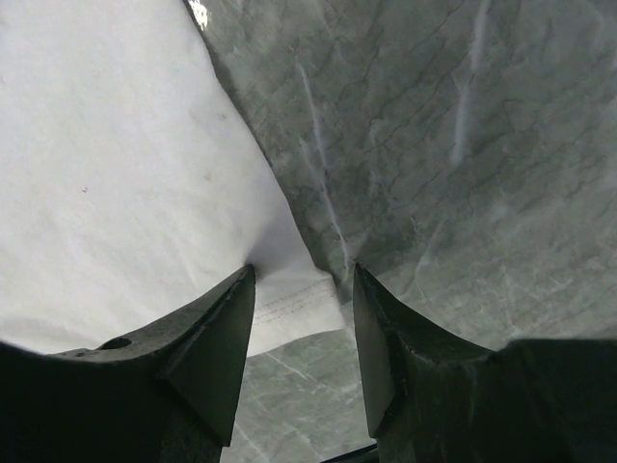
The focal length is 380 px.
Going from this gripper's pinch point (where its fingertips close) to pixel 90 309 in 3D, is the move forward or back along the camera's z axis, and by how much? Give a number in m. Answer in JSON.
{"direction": "forward", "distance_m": 0.022}

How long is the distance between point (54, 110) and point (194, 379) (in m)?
0.097

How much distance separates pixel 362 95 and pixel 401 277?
74 millimetres

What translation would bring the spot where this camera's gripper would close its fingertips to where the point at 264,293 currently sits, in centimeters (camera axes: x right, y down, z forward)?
(-1.6, 0.8, 0.9)

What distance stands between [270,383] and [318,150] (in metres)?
0.134

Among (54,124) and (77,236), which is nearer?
(54,124)

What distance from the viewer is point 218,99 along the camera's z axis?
11.3cm

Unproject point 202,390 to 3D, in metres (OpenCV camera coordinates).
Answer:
(-0.025, 0.036, 0.085)

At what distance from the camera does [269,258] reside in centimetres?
14.8

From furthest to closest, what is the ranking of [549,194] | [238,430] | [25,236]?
[238,430]
[25,236]
[549,194]

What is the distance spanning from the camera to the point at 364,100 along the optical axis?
0.367ft

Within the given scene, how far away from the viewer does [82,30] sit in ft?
0.340

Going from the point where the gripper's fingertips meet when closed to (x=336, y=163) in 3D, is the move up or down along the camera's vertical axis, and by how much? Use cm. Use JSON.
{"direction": "up", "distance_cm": 4.0}

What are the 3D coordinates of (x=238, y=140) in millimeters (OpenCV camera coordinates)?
(-25, -28, 121)

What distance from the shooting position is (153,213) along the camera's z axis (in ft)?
0.454

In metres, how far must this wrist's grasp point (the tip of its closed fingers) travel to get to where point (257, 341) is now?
0.047

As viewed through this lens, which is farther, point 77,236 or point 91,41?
point 77,236

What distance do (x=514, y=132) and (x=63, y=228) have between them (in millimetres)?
163

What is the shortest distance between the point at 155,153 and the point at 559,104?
0.126 meters

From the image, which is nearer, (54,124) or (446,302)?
(54,124)

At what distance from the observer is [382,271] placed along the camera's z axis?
15.0 cm

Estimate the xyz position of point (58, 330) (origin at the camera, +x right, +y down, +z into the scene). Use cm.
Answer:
(-12.5, 4.9, 18.1)

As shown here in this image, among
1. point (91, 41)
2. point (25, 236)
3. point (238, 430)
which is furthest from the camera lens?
point (238, 430)

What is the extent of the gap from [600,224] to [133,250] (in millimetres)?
174

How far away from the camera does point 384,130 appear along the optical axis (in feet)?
0.383

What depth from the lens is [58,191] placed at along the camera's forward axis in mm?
135

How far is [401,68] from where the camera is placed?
0.106 metres
